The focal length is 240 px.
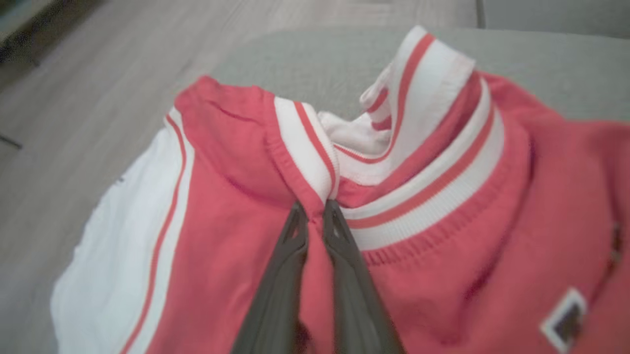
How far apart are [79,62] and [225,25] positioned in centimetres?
60.5

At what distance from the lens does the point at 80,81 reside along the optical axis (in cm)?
84.6

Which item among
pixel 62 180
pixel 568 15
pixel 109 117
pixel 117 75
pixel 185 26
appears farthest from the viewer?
pixel 185 26

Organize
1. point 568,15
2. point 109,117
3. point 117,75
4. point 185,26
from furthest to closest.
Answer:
point 185,26
point 117,75
point 109,117
point 568,15

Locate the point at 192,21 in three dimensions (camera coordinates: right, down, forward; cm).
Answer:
(-49.9, -67.6, 95.4)

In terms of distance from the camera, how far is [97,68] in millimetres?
872

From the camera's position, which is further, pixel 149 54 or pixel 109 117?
pixel 149 54

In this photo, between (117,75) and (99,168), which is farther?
(117,75)

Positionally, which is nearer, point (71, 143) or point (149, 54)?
point (71, 143)

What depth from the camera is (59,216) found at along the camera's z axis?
23.49 inches

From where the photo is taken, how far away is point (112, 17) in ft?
3.429

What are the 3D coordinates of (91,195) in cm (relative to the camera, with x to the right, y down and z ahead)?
(-59.5, 2.2, 61.7)

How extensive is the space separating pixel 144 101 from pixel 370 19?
821mm

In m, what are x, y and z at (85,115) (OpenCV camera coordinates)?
(-0.756, -0.238, 0.759)

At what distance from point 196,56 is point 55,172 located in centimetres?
57.1

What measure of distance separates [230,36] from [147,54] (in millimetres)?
319

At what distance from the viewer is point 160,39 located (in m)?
0.918

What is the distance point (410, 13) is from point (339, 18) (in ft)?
0.840

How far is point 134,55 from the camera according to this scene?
88.7 cm

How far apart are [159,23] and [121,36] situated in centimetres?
16.6

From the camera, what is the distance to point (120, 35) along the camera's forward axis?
0.965 meters

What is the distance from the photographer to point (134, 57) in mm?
878

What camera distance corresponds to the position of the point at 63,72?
0.885 meters
